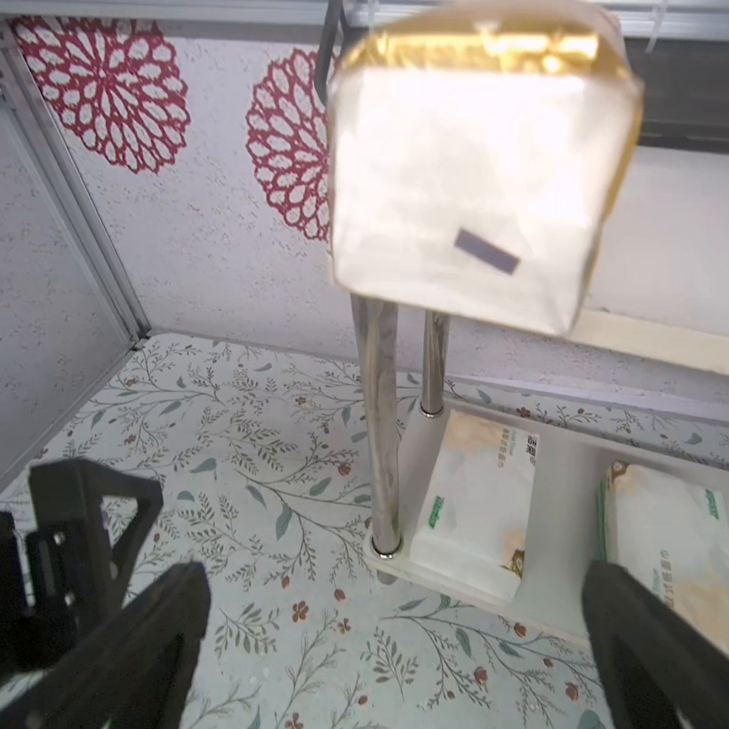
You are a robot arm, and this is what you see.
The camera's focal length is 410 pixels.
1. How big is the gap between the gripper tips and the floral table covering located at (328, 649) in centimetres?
35.2 centimetres
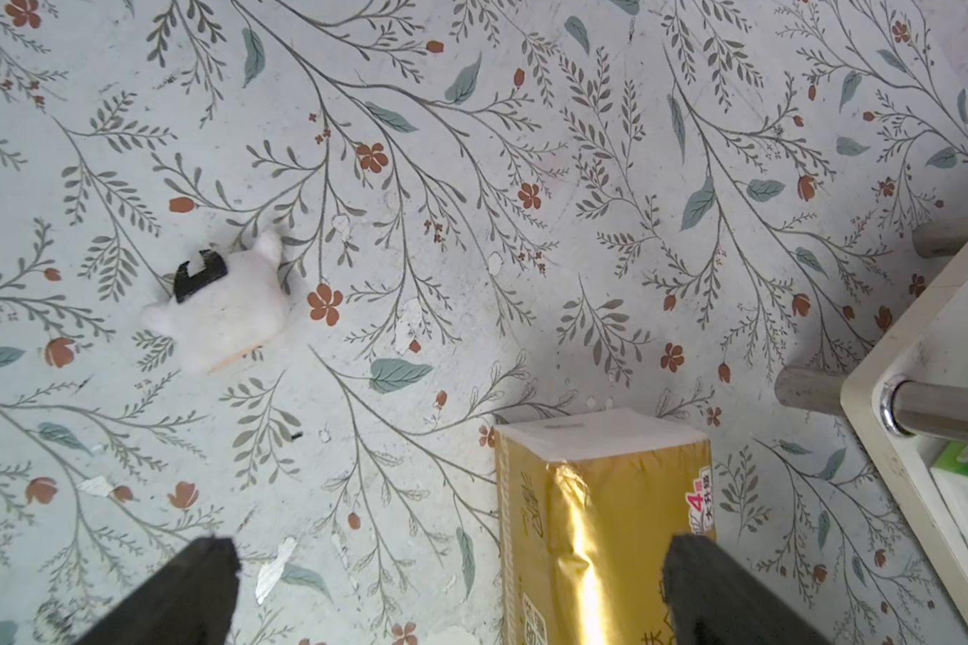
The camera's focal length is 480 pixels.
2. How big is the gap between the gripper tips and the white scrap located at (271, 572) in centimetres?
17.7 centimetres
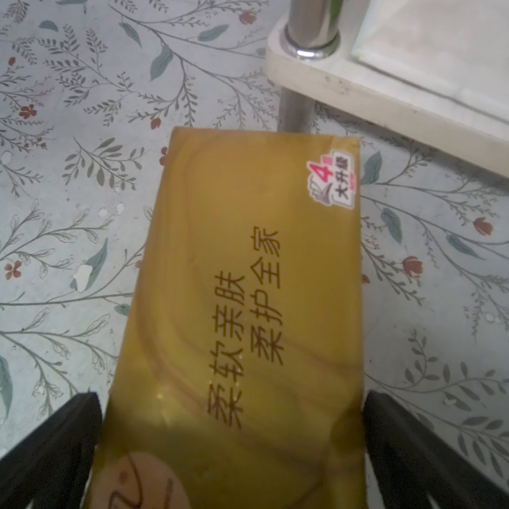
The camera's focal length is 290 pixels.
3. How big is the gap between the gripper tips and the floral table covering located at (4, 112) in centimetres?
28.0 centimetres
